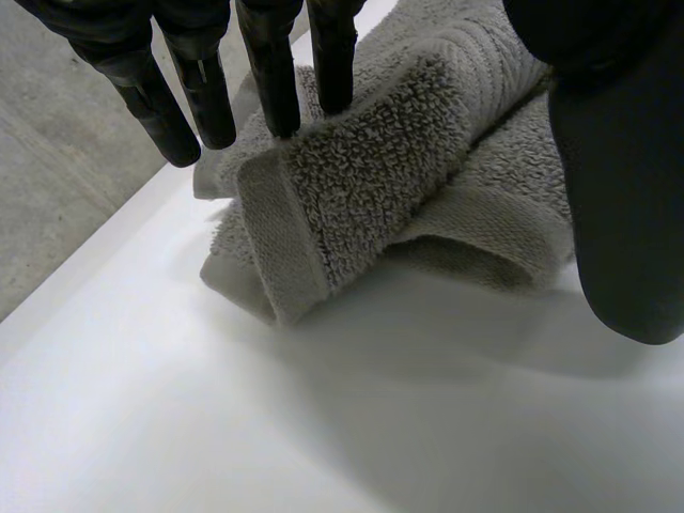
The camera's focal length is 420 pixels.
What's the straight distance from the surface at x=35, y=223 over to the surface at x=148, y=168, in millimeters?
146 millimeters.
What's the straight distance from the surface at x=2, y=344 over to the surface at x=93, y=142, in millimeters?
256 millimeters.
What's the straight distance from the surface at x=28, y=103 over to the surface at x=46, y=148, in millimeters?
50 millimeters.
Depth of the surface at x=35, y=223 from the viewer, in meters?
0.481 meters.
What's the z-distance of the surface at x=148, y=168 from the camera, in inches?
22.0 inches.
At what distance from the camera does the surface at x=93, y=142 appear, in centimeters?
51.3 centimeters.
